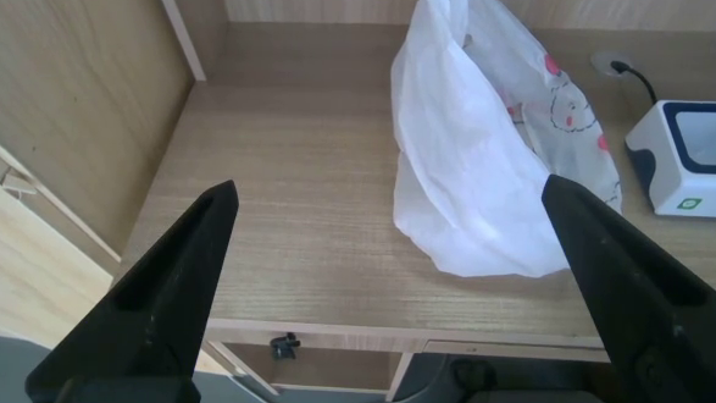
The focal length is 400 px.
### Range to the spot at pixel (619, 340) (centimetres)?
About 9.2 cm.

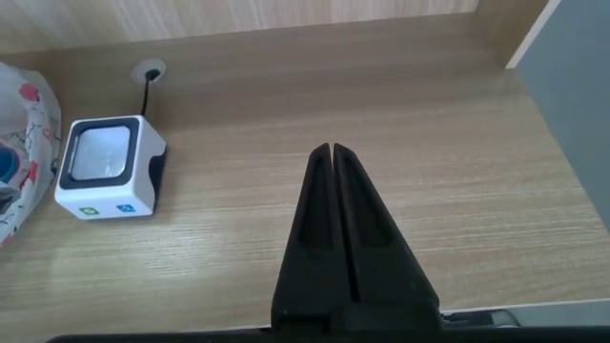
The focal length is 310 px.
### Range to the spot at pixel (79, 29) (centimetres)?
About 53.3 cm.

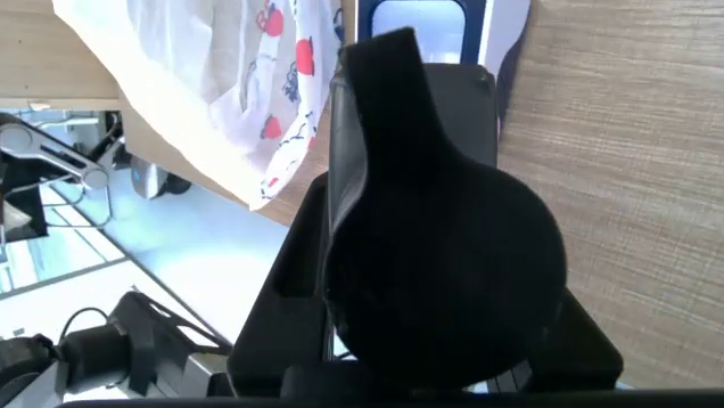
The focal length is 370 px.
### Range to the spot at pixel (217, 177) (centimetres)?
About 36.1 cm.

